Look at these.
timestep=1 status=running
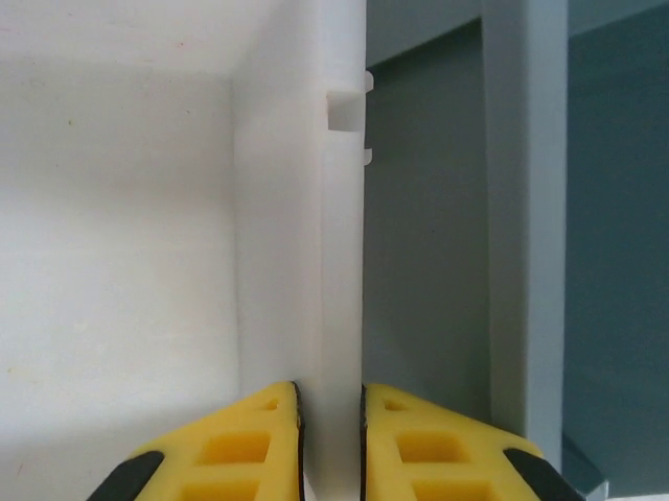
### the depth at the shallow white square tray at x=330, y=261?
Approximately 3.0 in

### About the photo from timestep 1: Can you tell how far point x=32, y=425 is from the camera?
Approximately 5.0 in

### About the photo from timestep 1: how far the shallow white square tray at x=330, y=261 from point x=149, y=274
Approximately 3.2 in

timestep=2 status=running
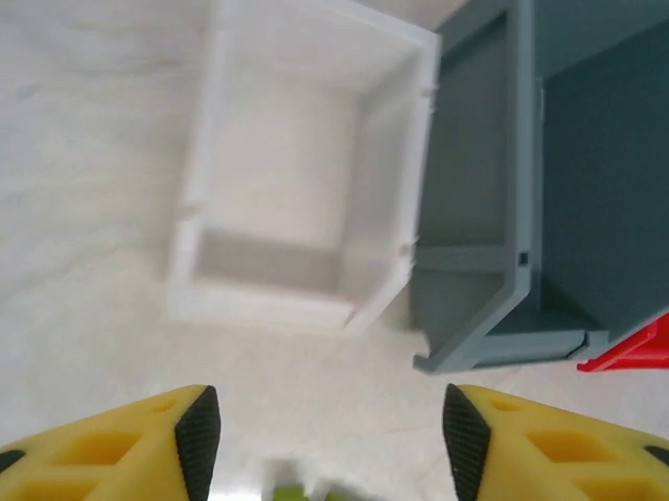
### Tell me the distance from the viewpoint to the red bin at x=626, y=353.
Approximately 12.1 in

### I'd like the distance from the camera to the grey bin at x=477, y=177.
Approximately 9.3 in

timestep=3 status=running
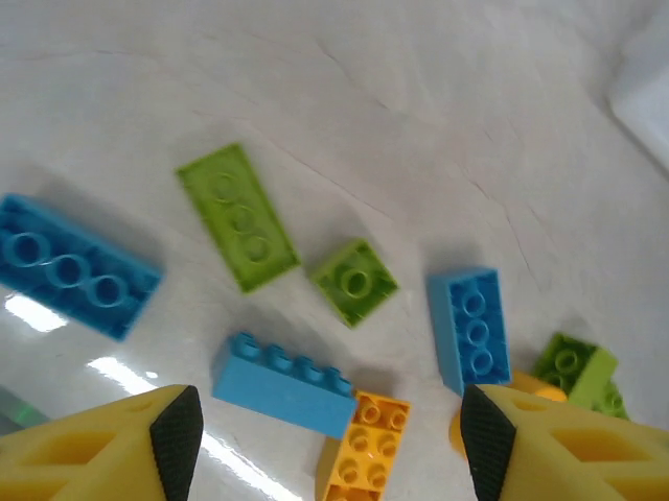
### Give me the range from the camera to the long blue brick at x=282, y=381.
Approximately 6.9 in

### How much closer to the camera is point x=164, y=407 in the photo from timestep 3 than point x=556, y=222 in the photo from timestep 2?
10.3 in

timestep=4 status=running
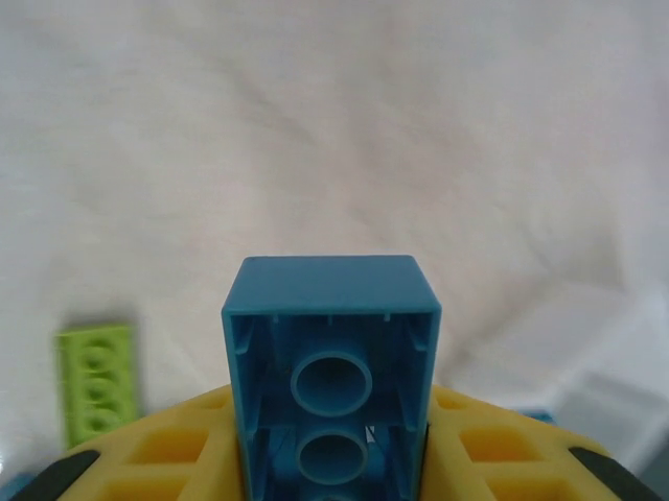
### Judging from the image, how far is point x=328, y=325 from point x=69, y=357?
Approximately 7.0 in

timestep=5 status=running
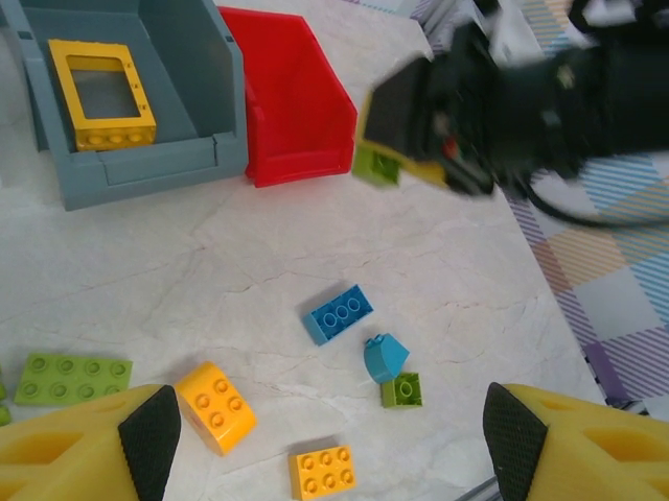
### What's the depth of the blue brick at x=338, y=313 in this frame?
Approximately 15.6 in

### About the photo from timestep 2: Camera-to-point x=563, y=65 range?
Approximately 12.9 in

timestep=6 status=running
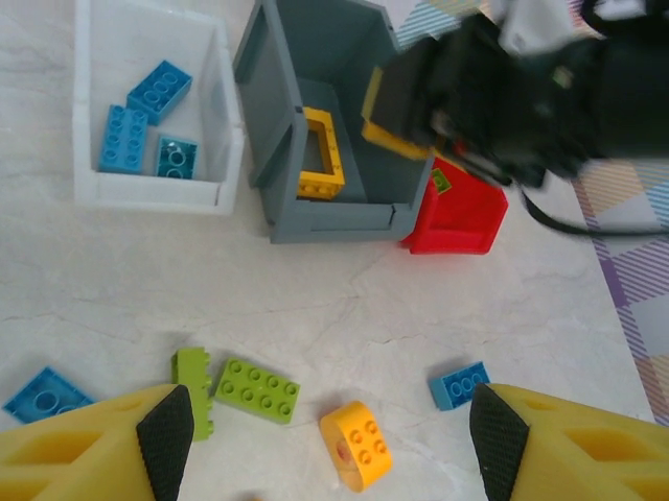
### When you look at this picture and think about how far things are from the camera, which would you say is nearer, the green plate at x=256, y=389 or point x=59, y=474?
Point x=59, y=474

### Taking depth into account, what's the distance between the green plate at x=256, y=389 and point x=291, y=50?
Approximately 14.5 in

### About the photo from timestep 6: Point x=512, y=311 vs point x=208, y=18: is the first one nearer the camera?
No

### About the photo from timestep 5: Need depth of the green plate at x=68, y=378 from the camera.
Approximately 10.6 in

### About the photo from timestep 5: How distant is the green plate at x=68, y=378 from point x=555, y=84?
Approximately 13.1 in

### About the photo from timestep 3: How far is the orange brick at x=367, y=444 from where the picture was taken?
Approximately 7.9 in

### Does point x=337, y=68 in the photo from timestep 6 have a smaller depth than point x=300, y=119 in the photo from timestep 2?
No

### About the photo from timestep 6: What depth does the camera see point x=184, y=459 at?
Approximately 3.6 in

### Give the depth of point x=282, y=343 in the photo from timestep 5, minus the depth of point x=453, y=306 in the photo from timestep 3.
6.1 in

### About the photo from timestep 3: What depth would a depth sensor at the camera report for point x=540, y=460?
Approximately 2.5 in

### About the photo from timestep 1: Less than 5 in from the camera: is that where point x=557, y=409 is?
Yes

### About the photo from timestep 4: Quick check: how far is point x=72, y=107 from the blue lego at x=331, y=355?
Approximately 7.7 in

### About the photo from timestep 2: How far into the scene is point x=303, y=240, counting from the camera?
Approximately 11.1 in

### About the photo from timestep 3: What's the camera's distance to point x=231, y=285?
Approximately 7.8 in

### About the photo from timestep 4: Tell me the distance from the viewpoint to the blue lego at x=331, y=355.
Approximately 2.7 in

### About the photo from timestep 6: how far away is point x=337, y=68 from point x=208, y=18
Approximately 7.2 in

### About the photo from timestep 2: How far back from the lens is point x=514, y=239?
Approximately 7.9 in

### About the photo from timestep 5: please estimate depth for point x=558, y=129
Approximately 7.4 in

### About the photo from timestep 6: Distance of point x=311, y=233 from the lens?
Approximately 14.6 in

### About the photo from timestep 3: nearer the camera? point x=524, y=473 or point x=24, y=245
Point x=524, y=473

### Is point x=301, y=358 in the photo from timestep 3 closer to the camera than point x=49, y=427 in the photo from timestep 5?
No

